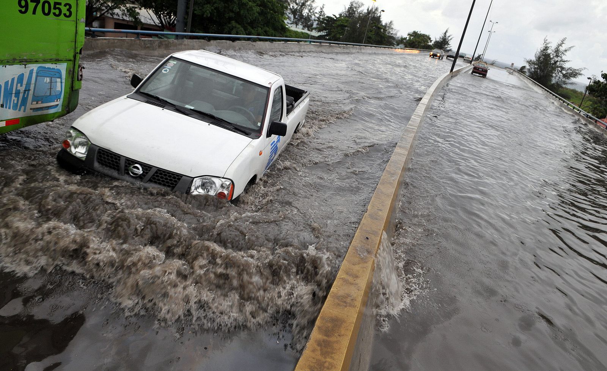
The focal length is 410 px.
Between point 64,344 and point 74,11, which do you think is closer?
point 64,344

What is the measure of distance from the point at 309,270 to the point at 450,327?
137cm

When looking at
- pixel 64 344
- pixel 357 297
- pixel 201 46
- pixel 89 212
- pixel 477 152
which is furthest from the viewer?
pixel 201 46

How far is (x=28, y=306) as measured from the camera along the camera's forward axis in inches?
114

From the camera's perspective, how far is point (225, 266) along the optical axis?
3551 millimetres

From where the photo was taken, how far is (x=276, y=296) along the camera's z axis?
3461 mm

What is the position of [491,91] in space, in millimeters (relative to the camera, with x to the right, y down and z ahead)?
(13333, -6714, 29094)

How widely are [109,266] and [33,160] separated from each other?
2403 mm

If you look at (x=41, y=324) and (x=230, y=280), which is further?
(x=230, y=280)

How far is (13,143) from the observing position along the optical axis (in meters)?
5.32

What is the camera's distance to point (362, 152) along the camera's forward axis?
27.7ft

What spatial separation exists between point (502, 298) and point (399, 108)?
1103cm

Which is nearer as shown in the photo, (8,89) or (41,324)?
(41,324)

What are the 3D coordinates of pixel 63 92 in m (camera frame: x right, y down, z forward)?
(-2.97, -1.15, 5.05)

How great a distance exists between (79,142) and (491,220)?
5.69 metres

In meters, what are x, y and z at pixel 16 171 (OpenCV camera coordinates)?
(-3.12, -0.15, 4.45)

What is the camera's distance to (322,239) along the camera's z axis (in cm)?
449

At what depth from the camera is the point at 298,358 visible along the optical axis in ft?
9.64

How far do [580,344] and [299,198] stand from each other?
345cm

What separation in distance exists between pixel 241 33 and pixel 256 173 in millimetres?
34176

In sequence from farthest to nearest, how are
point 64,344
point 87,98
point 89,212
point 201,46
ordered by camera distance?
point 201,46
point 87,98
point 89,212
point 64,344

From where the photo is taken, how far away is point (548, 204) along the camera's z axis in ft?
24.8

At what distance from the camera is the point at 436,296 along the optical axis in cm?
412
